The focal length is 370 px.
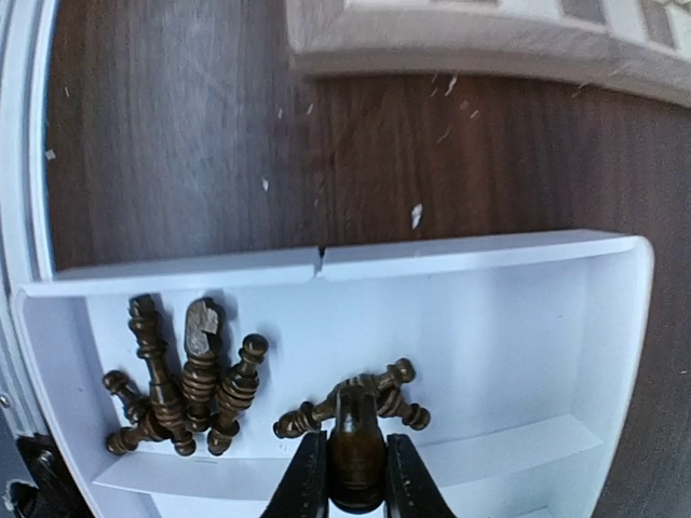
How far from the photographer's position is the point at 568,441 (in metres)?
0.145

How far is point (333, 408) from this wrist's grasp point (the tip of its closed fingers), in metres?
0.058

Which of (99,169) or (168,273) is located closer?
(168,273)

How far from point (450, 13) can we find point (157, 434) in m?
0.220

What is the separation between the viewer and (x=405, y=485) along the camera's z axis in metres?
0.067

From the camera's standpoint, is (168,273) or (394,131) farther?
(394,131)

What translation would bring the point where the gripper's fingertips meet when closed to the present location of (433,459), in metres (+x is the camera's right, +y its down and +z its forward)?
(0.038, 0.043, 0.062)

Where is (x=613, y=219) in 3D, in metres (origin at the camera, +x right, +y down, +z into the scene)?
(0.137, -0.019, 0.157)

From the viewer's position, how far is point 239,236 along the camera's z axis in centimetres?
15.0

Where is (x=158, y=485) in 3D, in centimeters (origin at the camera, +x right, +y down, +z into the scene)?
(-9.2, 10.9, 13.5)

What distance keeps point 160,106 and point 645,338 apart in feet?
0.950

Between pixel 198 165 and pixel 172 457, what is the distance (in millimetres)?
145

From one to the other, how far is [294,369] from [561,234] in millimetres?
131

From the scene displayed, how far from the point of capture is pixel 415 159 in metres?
0.148

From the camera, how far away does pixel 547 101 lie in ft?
0.480

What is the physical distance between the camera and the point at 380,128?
0.146 meters

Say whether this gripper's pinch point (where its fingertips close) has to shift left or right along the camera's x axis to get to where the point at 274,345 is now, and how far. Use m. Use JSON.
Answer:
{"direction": "left", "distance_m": 0.034}

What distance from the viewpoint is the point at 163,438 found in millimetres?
143

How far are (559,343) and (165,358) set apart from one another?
0.626 ft

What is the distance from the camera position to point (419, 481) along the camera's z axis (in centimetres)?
6.7

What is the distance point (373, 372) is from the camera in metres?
0.157

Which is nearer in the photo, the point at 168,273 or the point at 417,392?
the point at 168,273

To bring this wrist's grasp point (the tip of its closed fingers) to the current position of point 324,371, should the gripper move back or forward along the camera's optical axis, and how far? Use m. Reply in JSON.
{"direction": "forward", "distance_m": 0.063}

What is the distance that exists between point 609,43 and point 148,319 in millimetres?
239

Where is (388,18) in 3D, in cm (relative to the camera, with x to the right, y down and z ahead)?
(1.4, -8.8, 11.5)
